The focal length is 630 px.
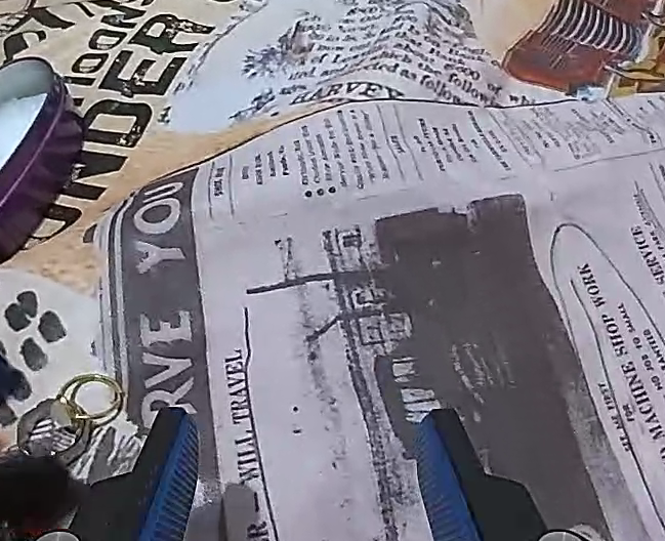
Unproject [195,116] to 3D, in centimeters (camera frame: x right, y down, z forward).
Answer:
(-6.2, -7.1, 27.9)

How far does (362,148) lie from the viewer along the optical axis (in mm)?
219

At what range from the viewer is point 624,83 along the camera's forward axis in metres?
0.281

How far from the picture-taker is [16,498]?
127mm

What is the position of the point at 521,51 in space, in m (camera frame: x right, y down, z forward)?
(0.097, -0.111, 0.300)

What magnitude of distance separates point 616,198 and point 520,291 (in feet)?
0.204

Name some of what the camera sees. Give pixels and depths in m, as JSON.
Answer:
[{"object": "printed bedspread", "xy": [526, 261], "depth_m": 0.207}]

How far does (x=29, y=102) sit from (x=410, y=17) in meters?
0.187

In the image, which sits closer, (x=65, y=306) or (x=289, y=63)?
(x=65, y=306)

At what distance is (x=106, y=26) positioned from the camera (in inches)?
12.77

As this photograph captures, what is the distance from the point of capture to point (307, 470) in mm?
154

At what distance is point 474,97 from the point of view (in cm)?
25.3

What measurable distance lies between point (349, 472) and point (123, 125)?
0.674 ft

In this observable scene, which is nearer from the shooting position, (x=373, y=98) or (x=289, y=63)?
(x=373, y=98)

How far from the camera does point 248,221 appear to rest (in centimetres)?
20.2

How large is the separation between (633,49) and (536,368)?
0.817ft

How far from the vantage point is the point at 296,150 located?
0.716 ft

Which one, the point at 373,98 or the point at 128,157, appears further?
the point at 128,157
